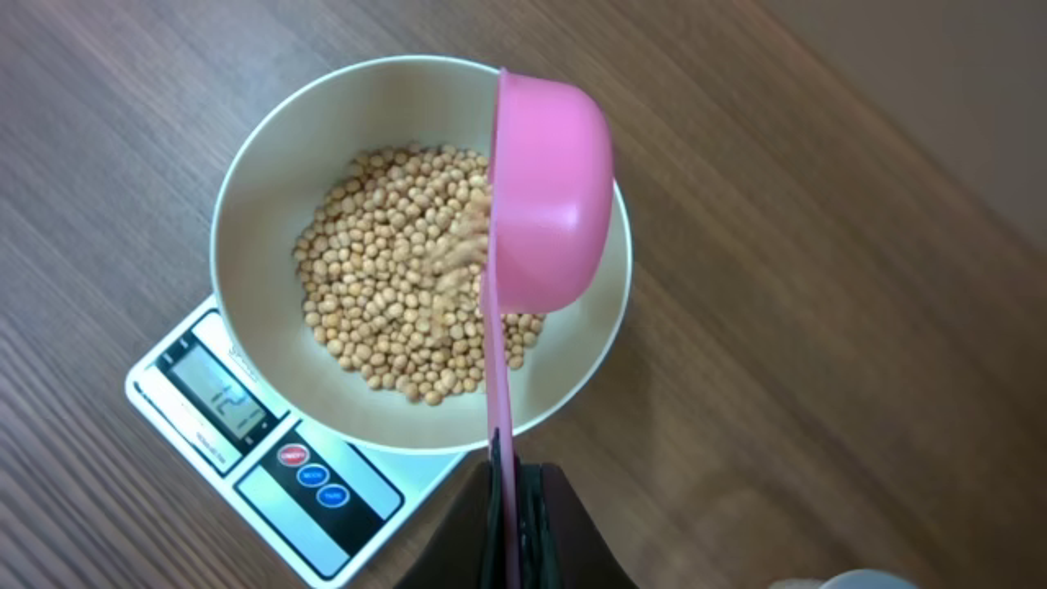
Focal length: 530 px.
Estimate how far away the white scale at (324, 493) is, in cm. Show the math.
True span ≈ 15.3 cm
Opposite edges: (179, 322), (397, 529)
Span in the image = √((397 − 179)² + (529 − 322)²) = 301 px
Distance = focal length × true span ÷ span in the image = 530 × 15.3 ÷ 301 = 26.9 cm
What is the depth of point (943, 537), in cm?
32.8
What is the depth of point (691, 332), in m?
0.33
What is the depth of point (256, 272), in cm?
22.4
